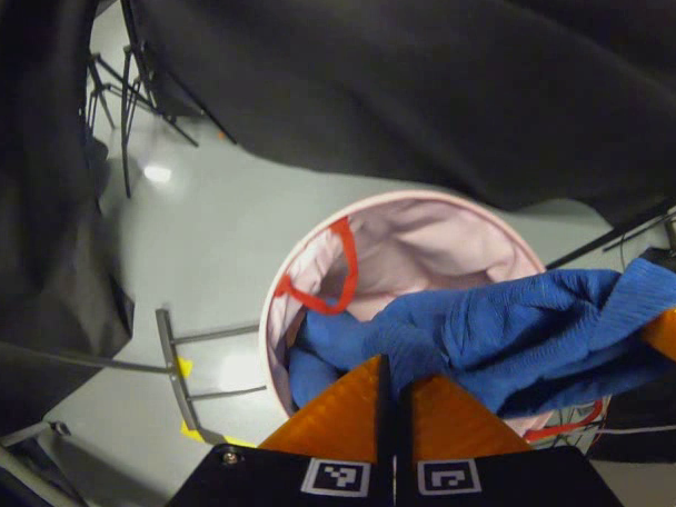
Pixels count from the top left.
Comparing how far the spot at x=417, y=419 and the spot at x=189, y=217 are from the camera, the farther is the spot at x=189, y=217.
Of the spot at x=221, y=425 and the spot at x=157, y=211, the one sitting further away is the spot at x=157, y=211.
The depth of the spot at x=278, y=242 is 86 cm.
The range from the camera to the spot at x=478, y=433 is 9 cm.
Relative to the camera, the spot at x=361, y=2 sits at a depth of 39 cm.
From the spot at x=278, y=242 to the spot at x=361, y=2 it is 63 cm.
